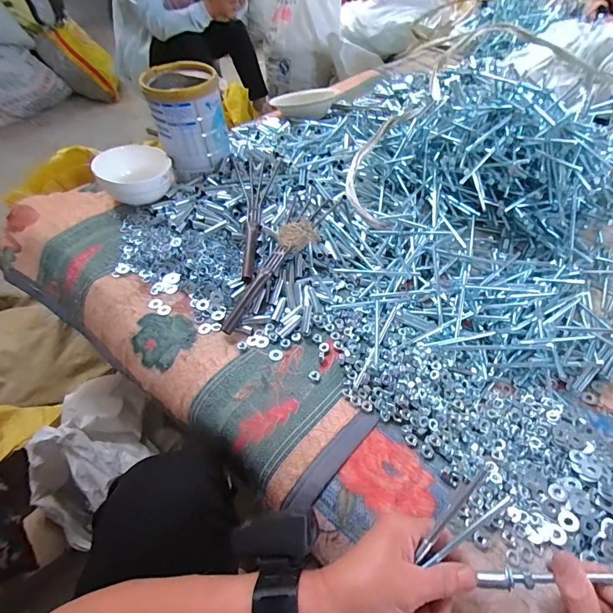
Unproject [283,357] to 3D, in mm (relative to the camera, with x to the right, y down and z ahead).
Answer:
(-30, 69, 511)

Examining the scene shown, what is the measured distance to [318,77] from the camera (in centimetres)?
174.0

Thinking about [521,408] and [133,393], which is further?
[133,393]

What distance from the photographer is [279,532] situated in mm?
320

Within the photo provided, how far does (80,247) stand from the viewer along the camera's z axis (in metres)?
0.63

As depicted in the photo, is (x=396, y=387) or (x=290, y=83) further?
(x=290, y=83)

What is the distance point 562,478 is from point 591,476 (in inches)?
1.11

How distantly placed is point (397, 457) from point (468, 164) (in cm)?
50.8

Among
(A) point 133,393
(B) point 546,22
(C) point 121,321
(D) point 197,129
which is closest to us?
(C) point 121,321

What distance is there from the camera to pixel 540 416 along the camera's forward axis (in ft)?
1.49

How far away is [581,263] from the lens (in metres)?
0.61

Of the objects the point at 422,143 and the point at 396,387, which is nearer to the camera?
the point at 396,387

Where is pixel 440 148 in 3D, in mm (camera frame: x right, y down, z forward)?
(260, -306, 700)

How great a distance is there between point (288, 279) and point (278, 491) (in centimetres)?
29.4

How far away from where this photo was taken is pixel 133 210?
2.278 feet

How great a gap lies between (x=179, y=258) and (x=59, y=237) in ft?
0.66

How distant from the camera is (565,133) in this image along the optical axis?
0.61 m

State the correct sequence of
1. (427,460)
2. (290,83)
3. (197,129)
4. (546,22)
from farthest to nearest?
(290,83)
(546,22)
(197,129)
(427,460)

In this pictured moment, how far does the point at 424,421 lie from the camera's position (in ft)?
1.47

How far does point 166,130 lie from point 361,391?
565mm

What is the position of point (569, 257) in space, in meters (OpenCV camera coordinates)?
(0.440, -0.083, 0.598)

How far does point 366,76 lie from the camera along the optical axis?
114.1 centimetres

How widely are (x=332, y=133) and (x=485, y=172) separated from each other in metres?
0.34
